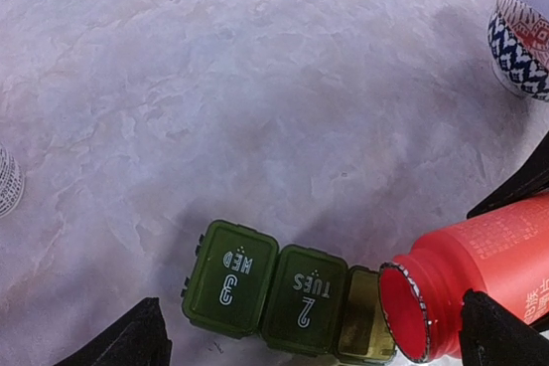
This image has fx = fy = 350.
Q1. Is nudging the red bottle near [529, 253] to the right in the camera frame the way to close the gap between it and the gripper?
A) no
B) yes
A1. A

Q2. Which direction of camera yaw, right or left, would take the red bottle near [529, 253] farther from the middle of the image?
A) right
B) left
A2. B

